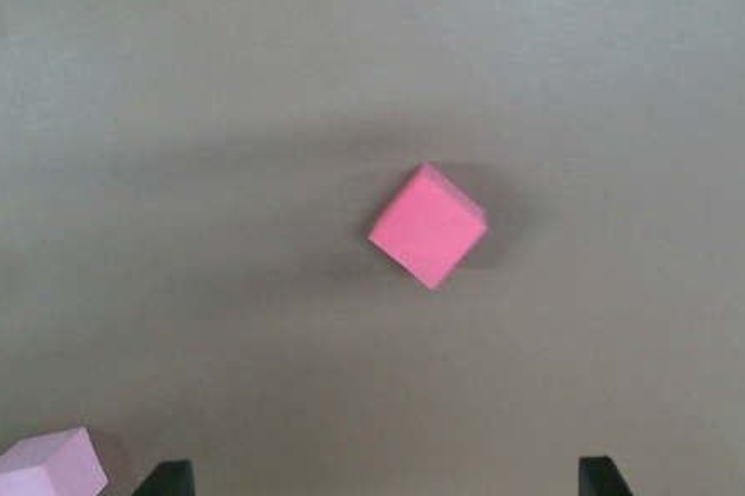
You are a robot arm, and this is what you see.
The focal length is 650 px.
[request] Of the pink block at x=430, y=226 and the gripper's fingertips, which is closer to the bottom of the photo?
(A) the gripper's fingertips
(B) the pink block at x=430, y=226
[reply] A
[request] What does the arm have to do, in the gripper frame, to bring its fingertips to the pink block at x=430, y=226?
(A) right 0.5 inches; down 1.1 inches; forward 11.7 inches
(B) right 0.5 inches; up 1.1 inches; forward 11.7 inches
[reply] B
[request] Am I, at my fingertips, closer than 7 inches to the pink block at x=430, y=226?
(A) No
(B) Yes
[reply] A
